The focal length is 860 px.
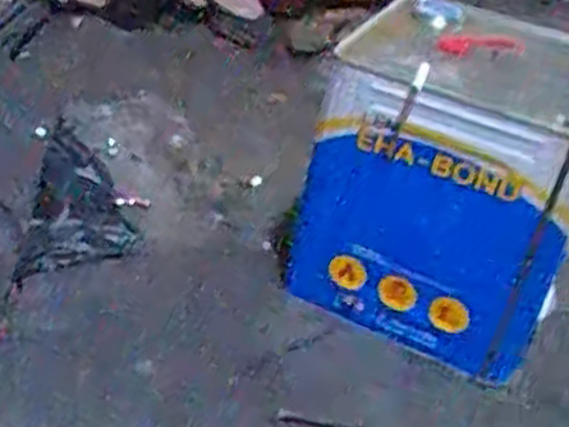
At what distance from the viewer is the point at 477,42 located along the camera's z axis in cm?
80.2

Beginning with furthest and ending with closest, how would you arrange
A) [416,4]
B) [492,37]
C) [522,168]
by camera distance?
1. [416,4]
2. [492,37]
3. [522,168]

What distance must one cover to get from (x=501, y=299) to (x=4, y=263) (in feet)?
1.577

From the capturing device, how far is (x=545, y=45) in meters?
0.836

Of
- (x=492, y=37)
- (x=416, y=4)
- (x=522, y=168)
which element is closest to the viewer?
(x=522, y=168)

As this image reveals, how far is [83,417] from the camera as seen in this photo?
0.874 m

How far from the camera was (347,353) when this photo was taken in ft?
2.774

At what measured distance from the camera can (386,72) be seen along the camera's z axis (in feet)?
2.366

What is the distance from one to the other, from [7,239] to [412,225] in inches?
15.88

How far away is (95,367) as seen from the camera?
2.918 ft

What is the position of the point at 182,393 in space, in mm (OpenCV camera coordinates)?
(-105, 185, 882)

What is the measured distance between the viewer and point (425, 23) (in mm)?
862

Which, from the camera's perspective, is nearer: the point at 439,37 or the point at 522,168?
the point at 522,168

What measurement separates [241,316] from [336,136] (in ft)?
0.709

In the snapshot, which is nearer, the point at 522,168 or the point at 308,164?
the point at 522,168

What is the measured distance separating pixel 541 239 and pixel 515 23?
7.79 inches

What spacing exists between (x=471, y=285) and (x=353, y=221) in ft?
0.396

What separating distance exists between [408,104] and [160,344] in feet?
1.178

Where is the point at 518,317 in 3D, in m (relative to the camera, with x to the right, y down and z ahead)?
(0.210, 0.094, 0.799)

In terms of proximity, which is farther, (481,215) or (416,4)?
(416,4)

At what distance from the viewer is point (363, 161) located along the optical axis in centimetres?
77.8

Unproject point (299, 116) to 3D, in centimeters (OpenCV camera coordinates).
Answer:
(1.4, -8.7, 78.0)

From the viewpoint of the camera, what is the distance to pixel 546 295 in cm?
78.1
